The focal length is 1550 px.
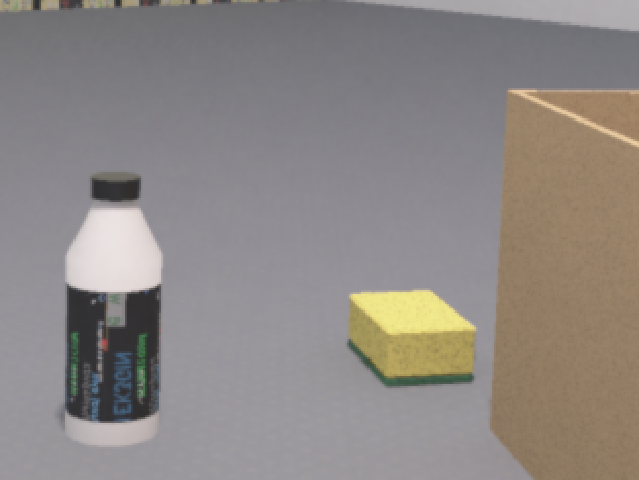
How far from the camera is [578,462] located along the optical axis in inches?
33.30

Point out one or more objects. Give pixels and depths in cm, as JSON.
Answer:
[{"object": "sponge", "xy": [411, 338], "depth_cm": 107.5}, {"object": "bottle", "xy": [113, 319], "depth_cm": 93.6}]

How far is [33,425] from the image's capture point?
986mm

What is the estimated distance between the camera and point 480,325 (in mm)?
1237

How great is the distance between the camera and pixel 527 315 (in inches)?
36.41

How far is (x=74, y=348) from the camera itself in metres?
0.950

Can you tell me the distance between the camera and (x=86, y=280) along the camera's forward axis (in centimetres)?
93.4

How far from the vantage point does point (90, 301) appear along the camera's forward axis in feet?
3.069
